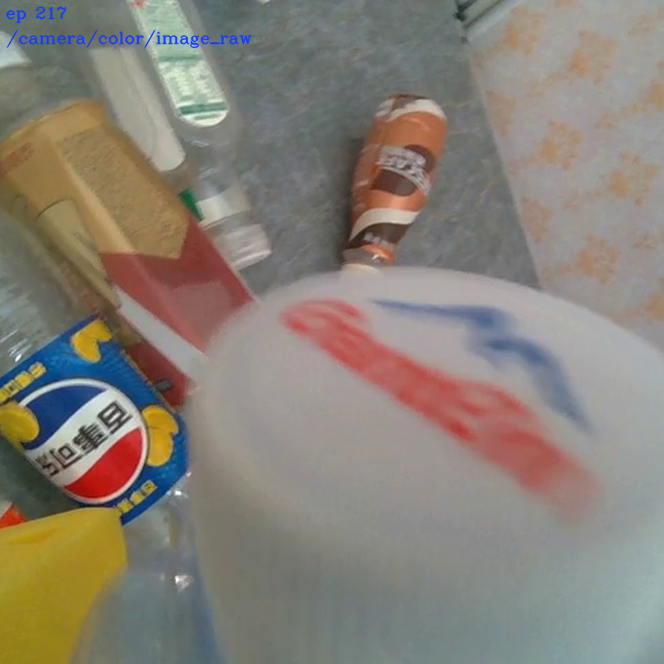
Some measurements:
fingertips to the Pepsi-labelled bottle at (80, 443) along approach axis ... 103 millimeters.
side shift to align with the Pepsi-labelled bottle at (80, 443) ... Left 114 millimeters.
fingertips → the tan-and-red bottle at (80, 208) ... 201 millimeters.
